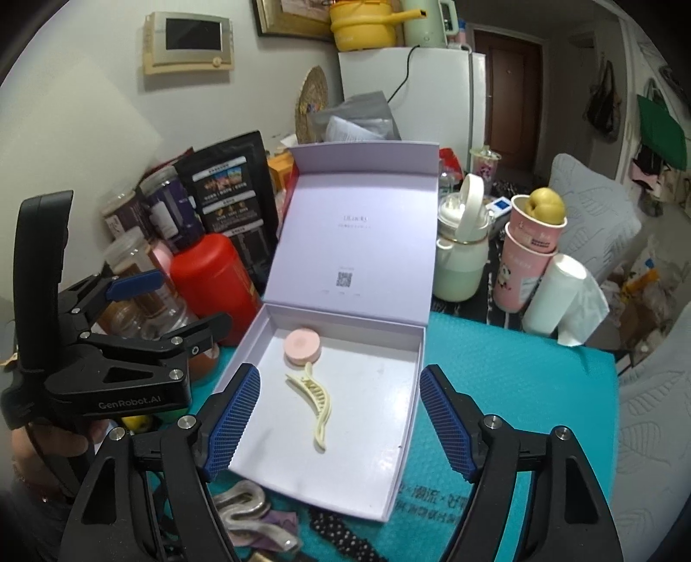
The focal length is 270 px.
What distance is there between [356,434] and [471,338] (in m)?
0.202

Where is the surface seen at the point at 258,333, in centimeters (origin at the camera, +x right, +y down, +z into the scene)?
(-11.2, 5.3, 35.3)

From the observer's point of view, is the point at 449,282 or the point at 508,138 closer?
the point at 449,282

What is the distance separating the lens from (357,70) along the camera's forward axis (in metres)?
0.672

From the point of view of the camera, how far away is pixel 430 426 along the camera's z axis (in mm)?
267

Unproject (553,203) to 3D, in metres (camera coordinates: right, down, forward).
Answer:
(0.261, -0.111, 0.233)

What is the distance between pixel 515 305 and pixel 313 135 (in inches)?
21.66

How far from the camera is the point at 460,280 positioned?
0.358 m

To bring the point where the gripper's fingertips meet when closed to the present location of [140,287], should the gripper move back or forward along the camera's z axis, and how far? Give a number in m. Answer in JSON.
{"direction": "forward", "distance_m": 0.044}

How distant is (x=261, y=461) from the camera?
25.7 cm

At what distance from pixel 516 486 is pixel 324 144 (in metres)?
0.511

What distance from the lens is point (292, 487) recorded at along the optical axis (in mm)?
234

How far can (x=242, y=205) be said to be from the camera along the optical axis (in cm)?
36.4

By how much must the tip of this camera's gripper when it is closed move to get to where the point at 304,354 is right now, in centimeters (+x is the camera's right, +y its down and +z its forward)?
(-4.7, 4.0, 20.5)

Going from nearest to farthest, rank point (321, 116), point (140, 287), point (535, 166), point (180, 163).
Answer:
point (140, 287), point (180, 163), point (321, 116), point (535, 166)

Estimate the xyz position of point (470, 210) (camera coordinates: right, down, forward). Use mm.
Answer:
(156, -101, 279)

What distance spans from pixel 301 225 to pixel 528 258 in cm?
32.4

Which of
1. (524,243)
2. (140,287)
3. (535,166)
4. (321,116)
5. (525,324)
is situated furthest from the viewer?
(535,166)

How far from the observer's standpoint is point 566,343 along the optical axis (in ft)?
0.946

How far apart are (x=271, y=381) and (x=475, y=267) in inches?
12.66

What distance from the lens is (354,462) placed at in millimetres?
250

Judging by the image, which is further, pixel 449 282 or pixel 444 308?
pixel 444 308

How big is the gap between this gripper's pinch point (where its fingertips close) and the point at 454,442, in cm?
6.7

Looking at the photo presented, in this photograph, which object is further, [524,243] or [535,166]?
[535,166]

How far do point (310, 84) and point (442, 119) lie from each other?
1.630ft

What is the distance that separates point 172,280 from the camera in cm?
30.0

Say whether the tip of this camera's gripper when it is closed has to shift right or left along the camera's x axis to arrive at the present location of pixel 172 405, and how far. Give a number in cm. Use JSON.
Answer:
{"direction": "left", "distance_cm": 7.6}
